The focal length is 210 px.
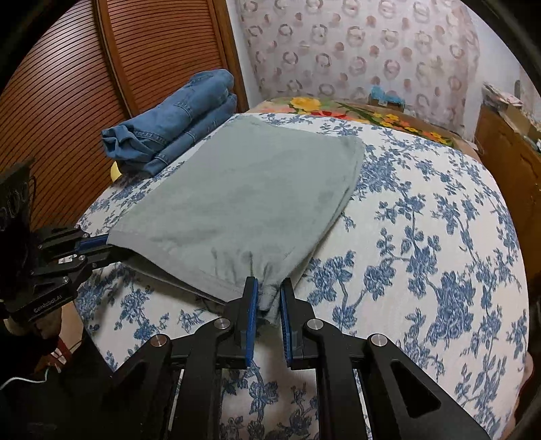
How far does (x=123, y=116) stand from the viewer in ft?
2.059

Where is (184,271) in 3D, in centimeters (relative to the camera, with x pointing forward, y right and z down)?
(14.3, -6.0, 2.9)

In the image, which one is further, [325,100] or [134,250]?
[325,100]

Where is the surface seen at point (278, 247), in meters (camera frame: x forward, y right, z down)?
(0.159, 0.008, 0.012)

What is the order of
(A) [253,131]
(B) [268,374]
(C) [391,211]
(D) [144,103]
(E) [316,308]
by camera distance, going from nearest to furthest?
(B) [268,374]
(E) [316,308]
(C) [391,211]
(A) [253,131]
(D) [144,103]

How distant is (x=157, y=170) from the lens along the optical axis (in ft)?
0.964

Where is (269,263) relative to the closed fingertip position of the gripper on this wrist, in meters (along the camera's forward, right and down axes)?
(0.015, 0.000, -0.015)

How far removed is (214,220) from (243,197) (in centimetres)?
3.9

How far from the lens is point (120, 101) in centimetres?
57.9

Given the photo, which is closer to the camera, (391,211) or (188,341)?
(188,341)

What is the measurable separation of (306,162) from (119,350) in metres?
0.281

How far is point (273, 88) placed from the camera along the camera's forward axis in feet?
6.033

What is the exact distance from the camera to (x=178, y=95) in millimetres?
308

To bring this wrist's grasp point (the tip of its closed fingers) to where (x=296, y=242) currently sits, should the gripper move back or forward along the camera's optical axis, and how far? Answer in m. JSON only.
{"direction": "forward", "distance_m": 0.036}

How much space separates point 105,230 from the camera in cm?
23.4

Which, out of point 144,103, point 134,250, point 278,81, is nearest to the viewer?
point 134,250

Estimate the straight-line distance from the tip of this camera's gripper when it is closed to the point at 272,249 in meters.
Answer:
0.037

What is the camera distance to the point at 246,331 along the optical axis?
75 mm

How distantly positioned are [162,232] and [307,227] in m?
0.129

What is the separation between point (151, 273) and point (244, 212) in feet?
0.330

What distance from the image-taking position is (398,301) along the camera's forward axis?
129 millimetres

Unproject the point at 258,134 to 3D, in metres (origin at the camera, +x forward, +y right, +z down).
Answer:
(0.305, -0.014, -0.152)

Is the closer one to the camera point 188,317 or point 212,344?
point 212,344

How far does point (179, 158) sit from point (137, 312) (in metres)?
0.253

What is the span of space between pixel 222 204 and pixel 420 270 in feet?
0.614

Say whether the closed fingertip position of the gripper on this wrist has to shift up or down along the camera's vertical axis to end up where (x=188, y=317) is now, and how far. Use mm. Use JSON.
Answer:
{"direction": "down", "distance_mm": 30}

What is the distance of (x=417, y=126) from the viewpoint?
87.5 centimetres
